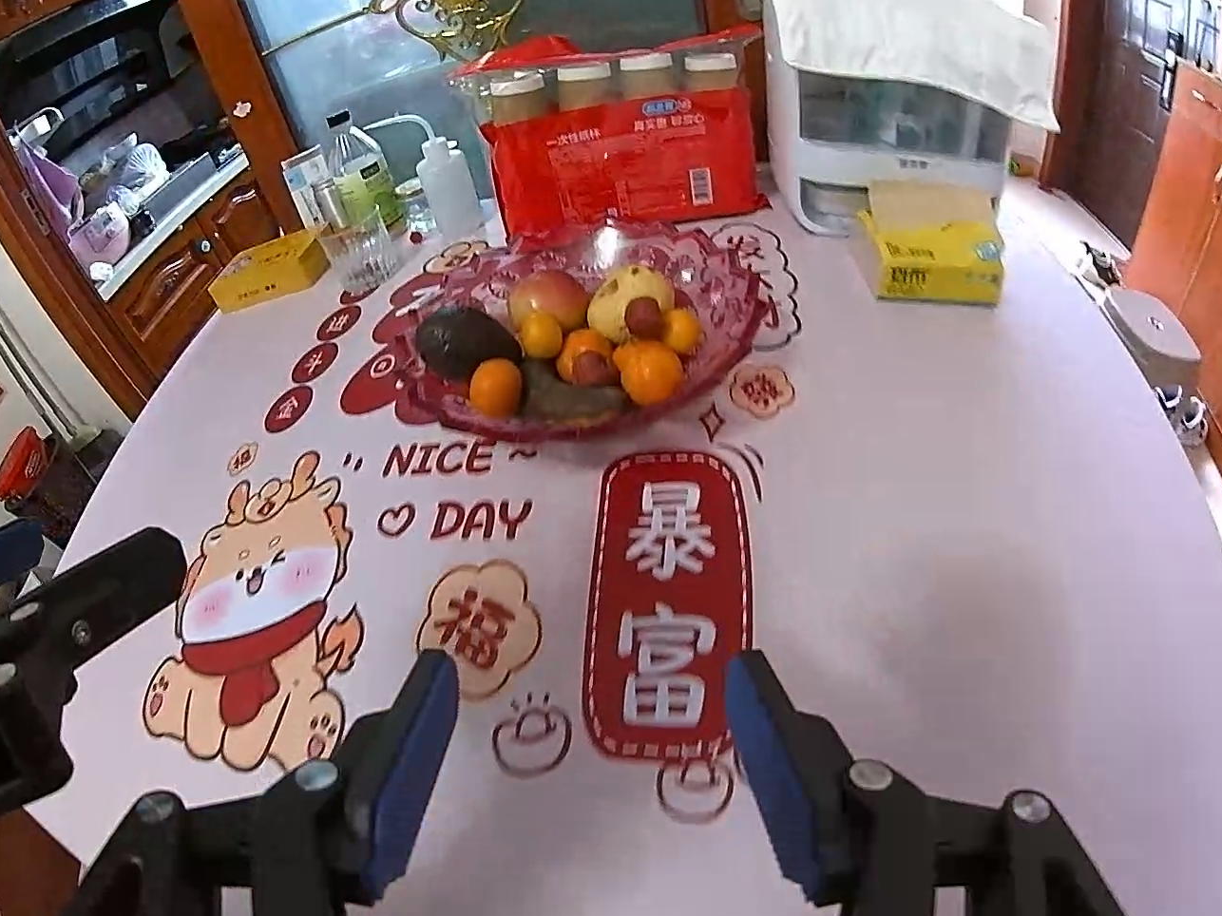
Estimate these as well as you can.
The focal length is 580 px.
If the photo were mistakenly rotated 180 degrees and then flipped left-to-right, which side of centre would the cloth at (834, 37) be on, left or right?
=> right
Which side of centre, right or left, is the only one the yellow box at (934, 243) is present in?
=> right
